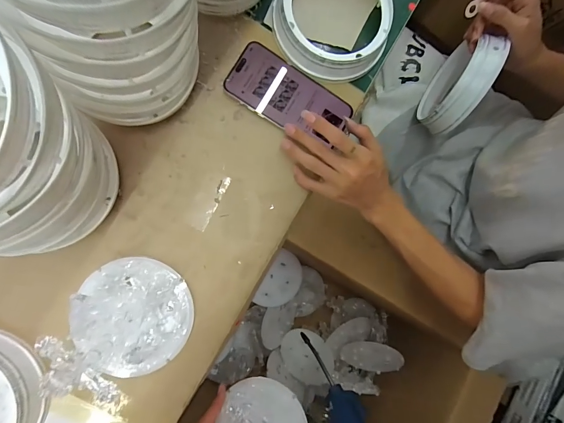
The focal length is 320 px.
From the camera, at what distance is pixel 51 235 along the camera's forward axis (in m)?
0.280

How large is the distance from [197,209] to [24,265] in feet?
0.662

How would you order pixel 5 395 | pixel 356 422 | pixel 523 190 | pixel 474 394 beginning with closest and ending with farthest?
pixel 5 395 < pixel 523 190 < pixel 356 422 < pixel 474 394

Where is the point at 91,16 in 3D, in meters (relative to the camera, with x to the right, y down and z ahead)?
(-0.117, -0.120, 0.194)

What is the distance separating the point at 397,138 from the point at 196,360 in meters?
0.484

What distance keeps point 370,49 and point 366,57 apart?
0.042ft

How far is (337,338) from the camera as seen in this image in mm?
705

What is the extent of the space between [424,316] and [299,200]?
367 millimetres

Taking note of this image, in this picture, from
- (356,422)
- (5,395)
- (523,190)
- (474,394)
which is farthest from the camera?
(474,394)

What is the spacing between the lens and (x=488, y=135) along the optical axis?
0.513 metres

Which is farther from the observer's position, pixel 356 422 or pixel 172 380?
pixel 356 422

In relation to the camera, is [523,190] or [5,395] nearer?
[5,395]

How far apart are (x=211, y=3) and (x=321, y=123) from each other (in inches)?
7.45

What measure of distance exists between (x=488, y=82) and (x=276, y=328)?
612 mm

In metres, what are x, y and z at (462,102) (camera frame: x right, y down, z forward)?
(0.253, -0.152, 0.443)

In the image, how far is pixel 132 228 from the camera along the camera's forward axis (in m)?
0.372

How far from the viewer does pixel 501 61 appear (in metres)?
0.418

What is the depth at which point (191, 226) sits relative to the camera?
38.6cm

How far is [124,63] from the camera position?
0.254 metres

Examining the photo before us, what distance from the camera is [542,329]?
1.006ft

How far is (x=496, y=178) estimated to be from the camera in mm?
420

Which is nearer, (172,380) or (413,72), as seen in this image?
(172,380)

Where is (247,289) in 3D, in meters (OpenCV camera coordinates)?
(-0.043, 0.096, 0.390)
